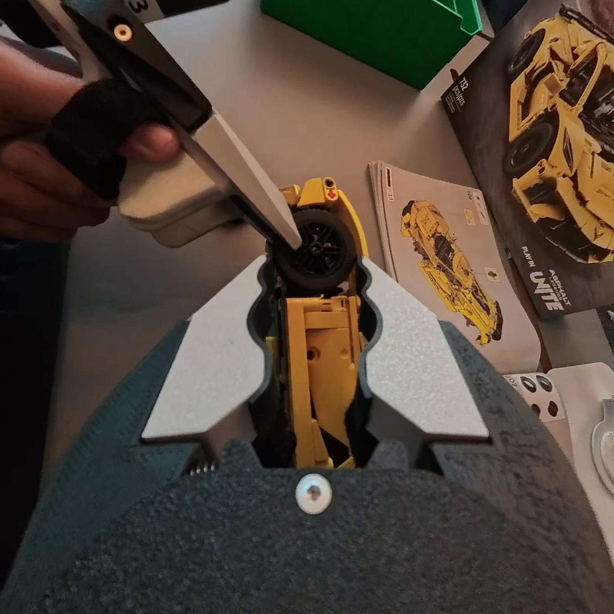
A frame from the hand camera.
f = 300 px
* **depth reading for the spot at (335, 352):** 14.3cm
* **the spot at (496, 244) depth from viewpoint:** 40.8cm
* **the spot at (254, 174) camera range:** 12.8cm
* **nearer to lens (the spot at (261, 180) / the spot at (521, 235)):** The spot at (261, 180)
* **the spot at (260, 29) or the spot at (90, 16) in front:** The spot at (90, 16)
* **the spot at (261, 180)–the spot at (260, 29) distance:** 37.3cm
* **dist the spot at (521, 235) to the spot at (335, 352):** 39.3cm
